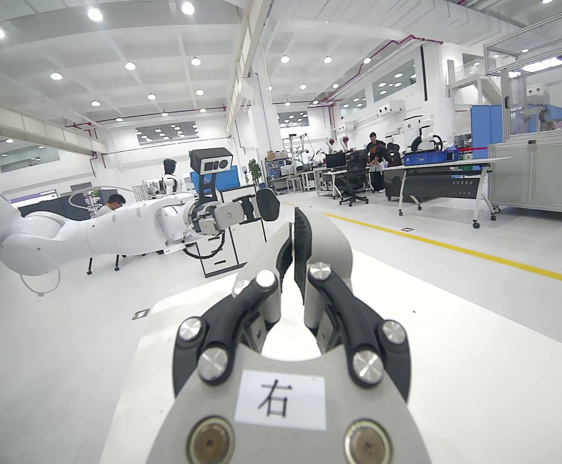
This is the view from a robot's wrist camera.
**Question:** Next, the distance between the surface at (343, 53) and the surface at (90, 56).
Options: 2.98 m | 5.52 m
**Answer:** 5.52 m

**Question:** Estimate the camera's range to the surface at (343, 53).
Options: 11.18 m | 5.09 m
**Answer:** 5.09 m

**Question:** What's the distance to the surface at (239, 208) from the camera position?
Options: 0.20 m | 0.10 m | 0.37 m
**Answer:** 0.37 m

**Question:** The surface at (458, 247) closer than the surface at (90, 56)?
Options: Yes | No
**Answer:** Yes

